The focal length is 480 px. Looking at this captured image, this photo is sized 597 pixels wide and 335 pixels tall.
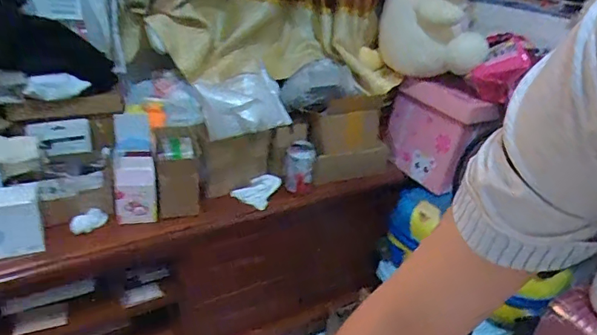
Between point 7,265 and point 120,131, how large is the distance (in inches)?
12.72

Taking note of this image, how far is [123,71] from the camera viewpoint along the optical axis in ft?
3.589

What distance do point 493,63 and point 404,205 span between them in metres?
0.437

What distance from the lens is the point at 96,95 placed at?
3.225 ft

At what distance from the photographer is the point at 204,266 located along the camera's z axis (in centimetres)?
109.6

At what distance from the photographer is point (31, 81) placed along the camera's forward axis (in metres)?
0.871

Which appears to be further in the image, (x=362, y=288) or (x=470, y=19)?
(x=362, y=288)

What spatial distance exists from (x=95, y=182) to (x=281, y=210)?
0.403 meters

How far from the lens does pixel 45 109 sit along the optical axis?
3.024 ft

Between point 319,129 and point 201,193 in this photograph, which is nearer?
point 201,193

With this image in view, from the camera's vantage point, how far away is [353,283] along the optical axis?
55.06 inches

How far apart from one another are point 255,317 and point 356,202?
408 mm

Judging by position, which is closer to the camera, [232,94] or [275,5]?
[232,94]

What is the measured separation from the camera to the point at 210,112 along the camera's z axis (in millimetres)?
972

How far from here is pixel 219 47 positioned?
3.659ft

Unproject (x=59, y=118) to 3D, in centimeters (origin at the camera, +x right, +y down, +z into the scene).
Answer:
(-47.9, -9.8, 95.8)

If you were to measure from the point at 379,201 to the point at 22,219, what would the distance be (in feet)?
2.719

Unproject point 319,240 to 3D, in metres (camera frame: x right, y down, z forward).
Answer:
(0.054, 0.189, 1.242)

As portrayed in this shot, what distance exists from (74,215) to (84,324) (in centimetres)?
27.2

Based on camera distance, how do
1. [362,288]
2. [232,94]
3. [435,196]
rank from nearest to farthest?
[232,94]
[435,196]
[362,288]

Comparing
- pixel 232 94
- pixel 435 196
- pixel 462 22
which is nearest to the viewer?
pixel 232 94

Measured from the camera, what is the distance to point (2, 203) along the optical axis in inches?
32.19

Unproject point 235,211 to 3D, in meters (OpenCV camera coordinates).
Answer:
(-0.138, 0.098, 1.050)
